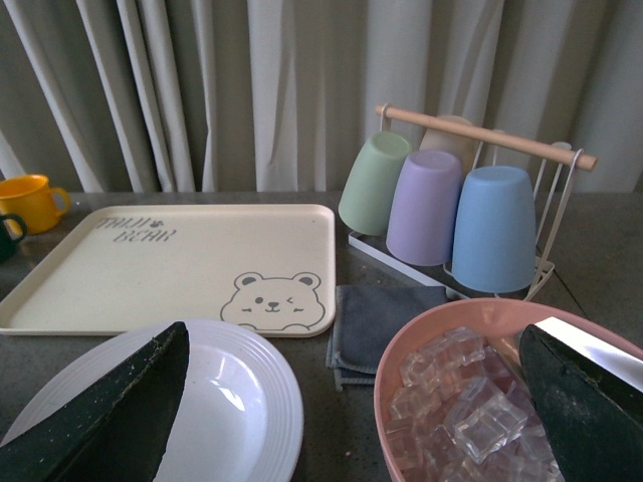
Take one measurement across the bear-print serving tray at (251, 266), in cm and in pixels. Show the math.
Physical size ≈ 38.3 cm
Opposite edges: (32, 270), (335, 270)
Apparent size = 335 - 32 = 303 px
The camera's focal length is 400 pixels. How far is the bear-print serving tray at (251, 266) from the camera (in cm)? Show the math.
Depth = focal length · physical size / apparent size = 400 · 38.3 / 303 = 50.6 cm
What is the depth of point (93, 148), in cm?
67.5
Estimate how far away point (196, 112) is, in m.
0.632
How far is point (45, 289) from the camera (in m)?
0.484
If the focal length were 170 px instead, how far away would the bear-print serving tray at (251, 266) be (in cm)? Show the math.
Depth = focal length · physical size / apparent size = 170 · 38.3 / 303 = 21.5 cm
